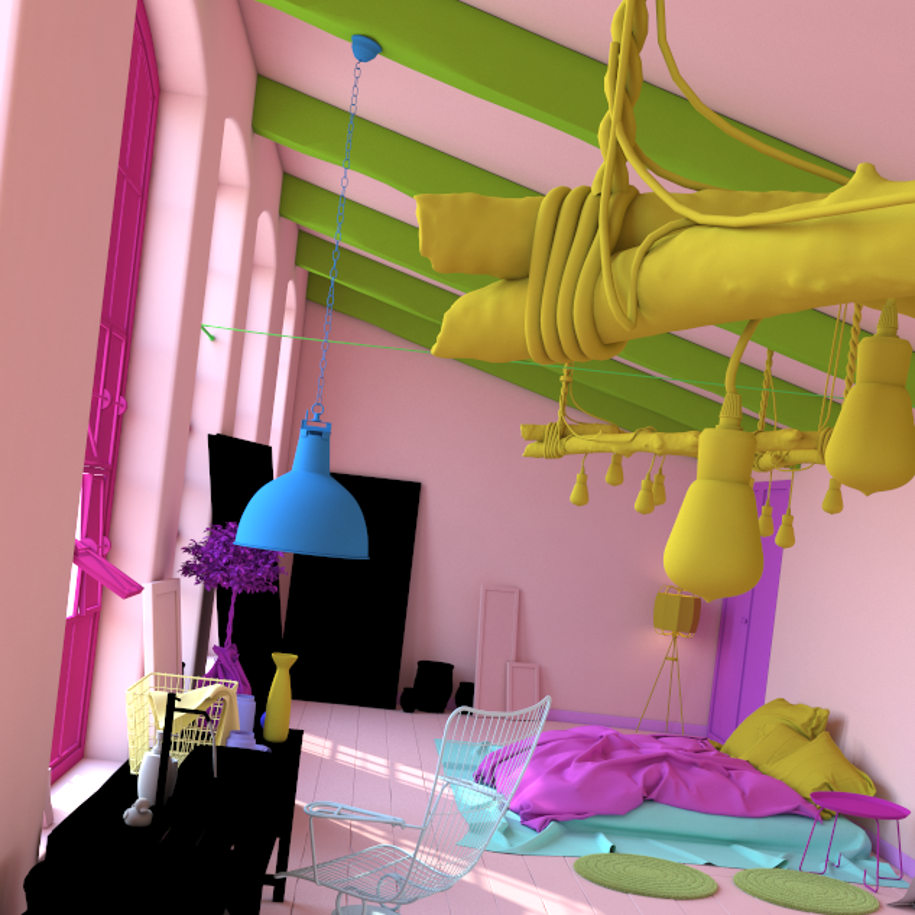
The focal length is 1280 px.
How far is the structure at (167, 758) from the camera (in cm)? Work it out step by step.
Opposite edges: (175, 692), (163, 807)
Actual size ~ 38.2 cm
Size in pixels = sqrt((175 - 163)**2 + (807 - 692)**2) = 116 px
Depth = focal length * actual size / size in pixels = 1280 * 38.2 / 116 = 421.5 cm
